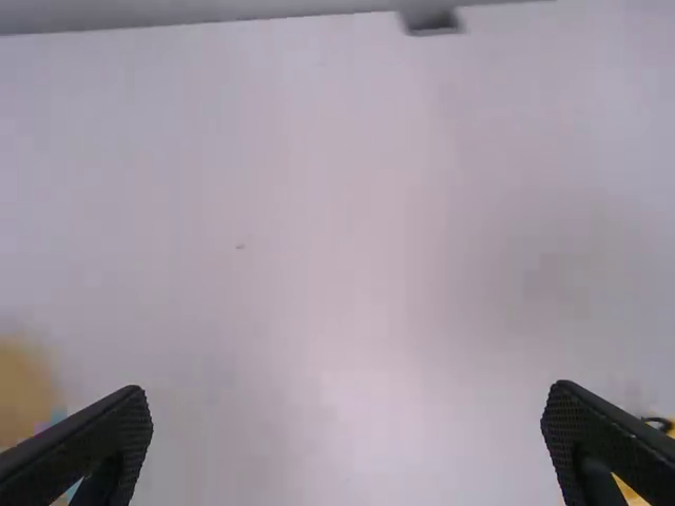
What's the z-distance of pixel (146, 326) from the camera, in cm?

23.8 cm

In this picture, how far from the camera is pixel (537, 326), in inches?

12.2 in

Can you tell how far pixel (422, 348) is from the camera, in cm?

28.0 cm

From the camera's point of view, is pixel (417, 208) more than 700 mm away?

no

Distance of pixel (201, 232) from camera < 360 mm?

yes

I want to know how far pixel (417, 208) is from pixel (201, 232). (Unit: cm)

15.6 cm

